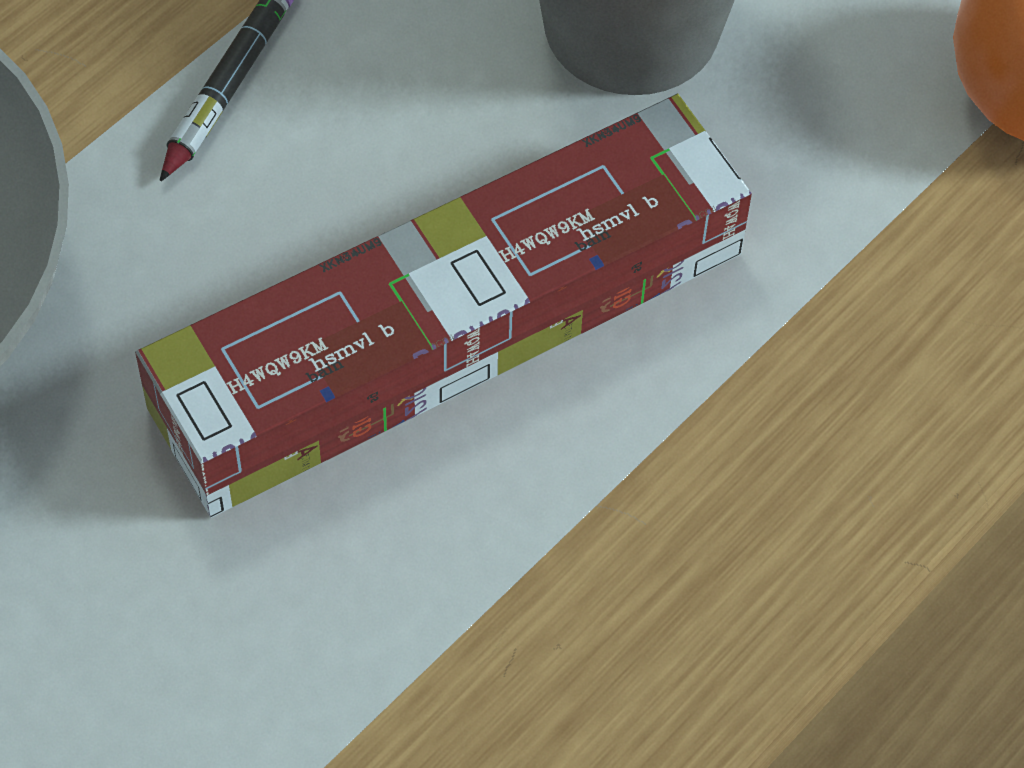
**Question:** What's the depth of the spot at (378, 378) in this frame, in cm? Leave out the unit.
**Answer:** 84.7

**Question:** the box seen at (442, 303) further than 44 cm from cam
**Answer:** Yes

**Question:** Estimate how far from the lens the spot at (290, 50) is. I need it in cm. Leave out the unit.
**Answer:** 95.4

**Question:** At what distance from the camera does the spot at (384, 138) appear, in cm? Leave out the unit.
**Answer:** 93.6

**Question:** What is the Euclidean distance between the spot at (290, 50) and the box seen at (442, 303), in cm? Leave out the unit.
**Answer:** 14.4

